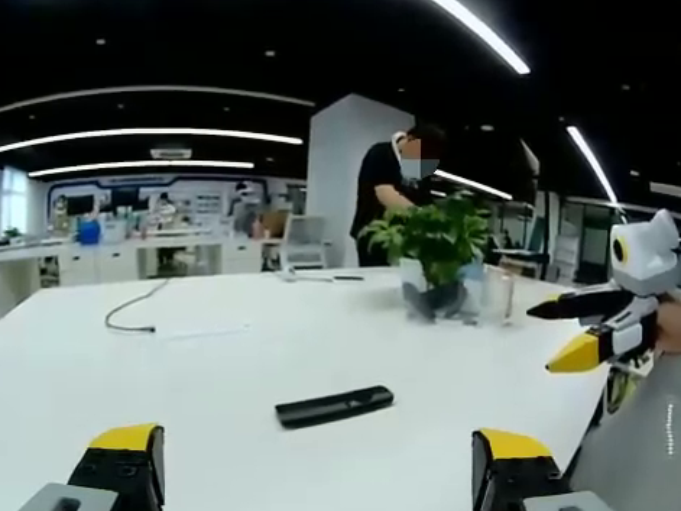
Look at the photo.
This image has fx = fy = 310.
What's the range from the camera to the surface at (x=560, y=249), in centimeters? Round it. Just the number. 518
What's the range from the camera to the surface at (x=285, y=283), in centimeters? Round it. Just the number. 104
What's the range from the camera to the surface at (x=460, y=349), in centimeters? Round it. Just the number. 54
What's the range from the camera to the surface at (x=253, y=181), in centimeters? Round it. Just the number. 571
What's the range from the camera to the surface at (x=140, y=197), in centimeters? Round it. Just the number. 468
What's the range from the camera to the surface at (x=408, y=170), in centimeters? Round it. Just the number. 156
